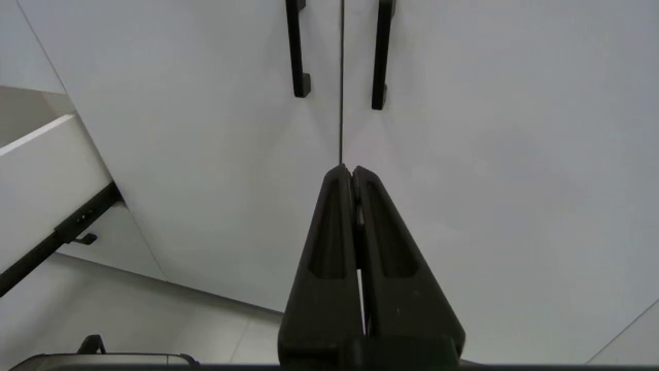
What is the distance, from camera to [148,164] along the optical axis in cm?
51.0

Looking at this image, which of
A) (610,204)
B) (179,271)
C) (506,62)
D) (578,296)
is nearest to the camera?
(506,62)

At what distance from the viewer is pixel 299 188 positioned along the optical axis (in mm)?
453

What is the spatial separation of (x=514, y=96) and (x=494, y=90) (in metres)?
0.019

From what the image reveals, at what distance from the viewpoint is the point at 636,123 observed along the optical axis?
0.963 feet

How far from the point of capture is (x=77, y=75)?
0.439 metres

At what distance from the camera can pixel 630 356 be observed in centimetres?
48.2

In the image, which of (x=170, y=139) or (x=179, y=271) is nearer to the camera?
(x=170, y=139)

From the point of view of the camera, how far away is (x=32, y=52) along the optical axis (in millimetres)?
437

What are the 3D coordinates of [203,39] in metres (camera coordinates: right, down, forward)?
(-0.131, -0.156, 0.356)

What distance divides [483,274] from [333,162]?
0.865ft

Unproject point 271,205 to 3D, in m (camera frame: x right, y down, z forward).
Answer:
(-0.080, 0.028, 0.489)

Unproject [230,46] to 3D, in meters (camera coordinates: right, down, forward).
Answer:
(-0.102, -0.147, 0.353)

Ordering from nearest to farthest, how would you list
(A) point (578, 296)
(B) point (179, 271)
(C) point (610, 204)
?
(C) point (610, 204)
(A) point (578, 296)
(B) point (179, 271)

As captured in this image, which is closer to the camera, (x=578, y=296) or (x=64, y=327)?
(x=578, y=296)

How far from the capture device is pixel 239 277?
64.1cm

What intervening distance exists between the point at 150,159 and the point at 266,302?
0.350 metres

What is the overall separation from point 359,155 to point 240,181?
0.183 meters

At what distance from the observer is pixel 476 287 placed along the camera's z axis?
480 mm

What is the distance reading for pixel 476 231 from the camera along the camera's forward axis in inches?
16.49

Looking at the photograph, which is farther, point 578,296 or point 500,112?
point 578,296

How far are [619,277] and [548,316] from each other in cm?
11.4

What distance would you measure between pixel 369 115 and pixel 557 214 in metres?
0.240
